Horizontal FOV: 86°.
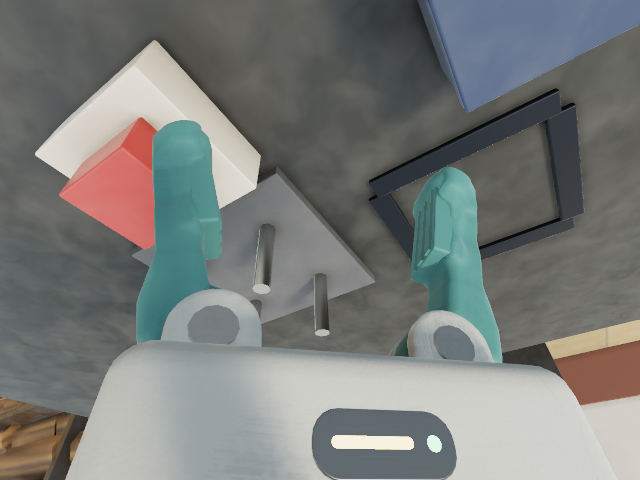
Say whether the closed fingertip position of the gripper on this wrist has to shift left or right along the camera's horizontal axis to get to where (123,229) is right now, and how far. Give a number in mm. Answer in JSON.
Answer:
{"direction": "left", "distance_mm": 141}

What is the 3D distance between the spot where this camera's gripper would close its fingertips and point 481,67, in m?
0.130

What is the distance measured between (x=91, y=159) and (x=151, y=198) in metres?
0.050

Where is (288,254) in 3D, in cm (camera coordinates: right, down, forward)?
(-3.5, 1.6, 38.0)

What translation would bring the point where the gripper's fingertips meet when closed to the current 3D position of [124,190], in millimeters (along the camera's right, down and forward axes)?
(-125, -7, 99)

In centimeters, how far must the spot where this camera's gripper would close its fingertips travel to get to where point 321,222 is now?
22.6

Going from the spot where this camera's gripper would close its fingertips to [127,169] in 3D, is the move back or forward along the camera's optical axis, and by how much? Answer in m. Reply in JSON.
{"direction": "forward", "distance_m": 0.087}

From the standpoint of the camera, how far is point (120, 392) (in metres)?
0.042

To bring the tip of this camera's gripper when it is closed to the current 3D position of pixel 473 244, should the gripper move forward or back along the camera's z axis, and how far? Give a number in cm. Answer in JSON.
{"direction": "back", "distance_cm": 1.9}

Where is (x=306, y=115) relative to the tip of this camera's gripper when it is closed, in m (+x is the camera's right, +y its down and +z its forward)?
(-0.011, -0.074, 0.152)

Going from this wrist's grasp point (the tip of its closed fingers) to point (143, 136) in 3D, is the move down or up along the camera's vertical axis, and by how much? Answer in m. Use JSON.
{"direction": "up", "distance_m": 0.040}

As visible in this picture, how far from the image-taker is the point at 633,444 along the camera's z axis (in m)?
2.087

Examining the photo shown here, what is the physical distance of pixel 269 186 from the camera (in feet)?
1.013

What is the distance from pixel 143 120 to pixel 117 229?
0.080 meters

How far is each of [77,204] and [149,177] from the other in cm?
5.9

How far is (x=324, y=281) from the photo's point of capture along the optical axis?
1.316ft

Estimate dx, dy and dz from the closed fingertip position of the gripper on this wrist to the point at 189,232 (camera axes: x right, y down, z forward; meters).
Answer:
(-0.031, 0.023, -0.040)

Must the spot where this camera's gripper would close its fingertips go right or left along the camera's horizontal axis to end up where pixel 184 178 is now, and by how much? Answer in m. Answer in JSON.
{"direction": "left", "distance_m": 0.036}

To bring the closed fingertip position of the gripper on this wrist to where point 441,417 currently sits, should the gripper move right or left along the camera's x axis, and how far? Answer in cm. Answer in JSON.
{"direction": "right", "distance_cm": 1.6}

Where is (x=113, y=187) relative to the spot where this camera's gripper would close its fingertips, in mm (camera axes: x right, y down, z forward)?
(-131, -9, 97)
